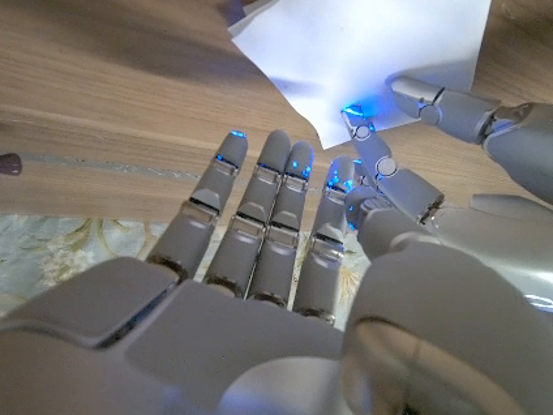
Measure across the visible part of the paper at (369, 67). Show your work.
Actual span ~ 12.3 cm
Opposite edges: (260, 67), (474, 67)
Span in the image = 474 - 260 = 214 px
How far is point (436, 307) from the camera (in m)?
0.056
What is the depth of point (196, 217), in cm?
10.7
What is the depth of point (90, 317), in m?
0.059
